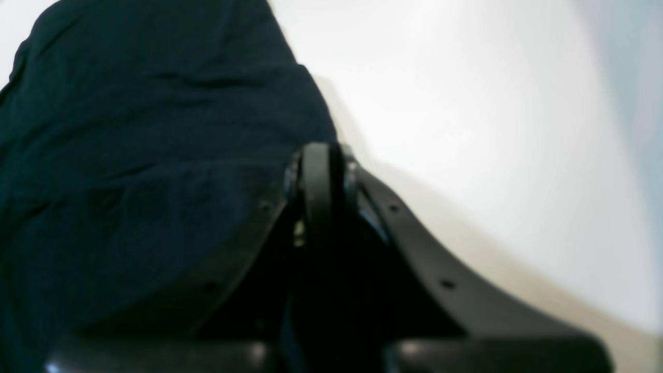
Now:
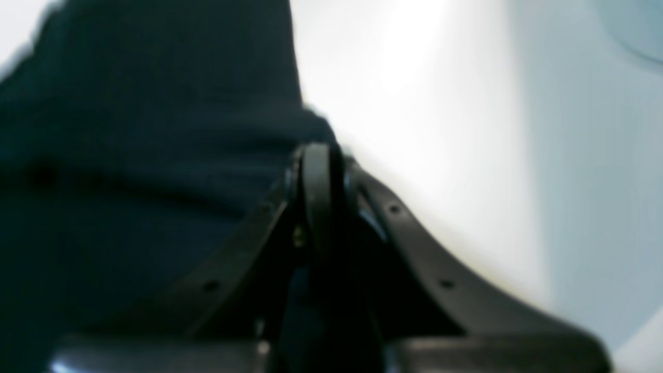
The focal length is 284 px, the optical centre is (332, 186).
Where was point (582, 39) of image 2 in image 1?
out of view
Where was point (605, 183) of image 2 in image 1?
out of view
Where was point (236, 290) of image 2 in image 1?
on the gripper
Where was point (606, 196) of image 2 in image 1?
out of view
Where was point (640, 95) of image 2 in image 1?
out of view
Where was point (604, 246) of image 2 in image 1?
out of view
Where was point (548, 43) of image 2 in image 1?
out of view
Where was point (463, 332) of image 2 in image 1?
on the gripper
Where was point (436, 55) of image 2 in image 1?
out of view
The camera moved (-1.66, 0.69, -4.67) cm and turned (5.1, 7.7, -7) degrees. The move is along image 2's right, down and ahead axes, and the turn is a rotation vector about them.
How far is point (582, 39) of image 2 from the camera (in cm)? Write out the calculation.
Same point in image 1: out of view, so can't triangulate
Depth ≈ 19.5 cm
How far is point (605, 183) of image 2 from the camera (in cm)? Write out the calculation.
Same point in image 1: out of view, so can't triangulate
Depth ≈ 15.9 cm
